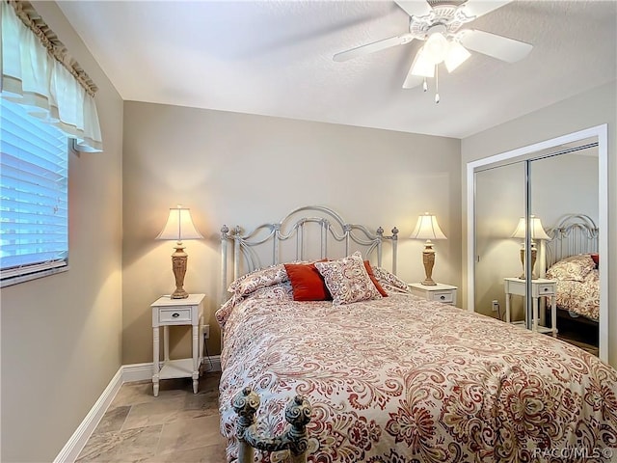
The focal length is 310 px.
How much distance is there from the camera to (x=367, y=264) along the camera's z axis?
2887 mm

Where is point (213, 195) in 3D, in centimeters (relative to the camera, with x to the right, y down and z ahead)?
(-91, -34, 296)

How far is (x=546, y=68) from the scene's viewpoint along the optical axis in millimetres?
2244

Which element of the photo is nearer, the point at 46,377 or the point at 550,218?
the point at 46,377

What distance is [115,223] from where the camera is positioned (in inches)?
101

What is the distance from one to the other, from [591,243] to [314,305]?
7.72ft

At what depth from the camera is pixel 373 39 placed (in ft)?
6.21

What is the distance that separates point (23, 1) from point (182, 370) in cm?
247

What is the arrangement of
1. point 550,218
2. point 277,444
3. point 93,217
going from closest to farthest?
point 277,444
point 93,217
point 550,218

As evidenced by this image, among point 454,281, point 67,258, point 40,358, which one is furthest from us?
point 454,281

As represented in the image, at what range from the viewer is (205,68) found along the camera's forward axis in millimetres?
2225

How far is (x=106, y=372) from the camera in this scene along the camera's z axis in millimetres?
2340

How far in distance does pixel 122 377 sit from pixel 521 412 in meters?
2.92

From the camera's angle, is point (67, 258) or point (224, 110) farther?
point (224, 110)

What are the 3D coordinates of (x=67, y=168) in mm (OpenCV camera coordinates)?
(-1332, -350, 1720)

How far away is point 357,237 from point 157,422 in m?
2.35

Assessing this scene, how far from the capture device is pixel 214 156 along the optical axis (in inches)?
117

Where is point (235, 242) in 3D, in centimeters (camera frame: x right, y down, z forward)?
(-70, 11, 297)

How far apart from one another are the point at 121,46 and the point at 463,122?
313cm

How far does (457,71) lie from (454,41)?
702mm

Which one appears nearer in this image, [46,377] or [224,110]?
[46,377]

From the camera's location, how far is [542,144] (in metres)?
2.92

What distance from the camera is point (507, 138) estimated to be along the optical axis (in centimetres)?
327
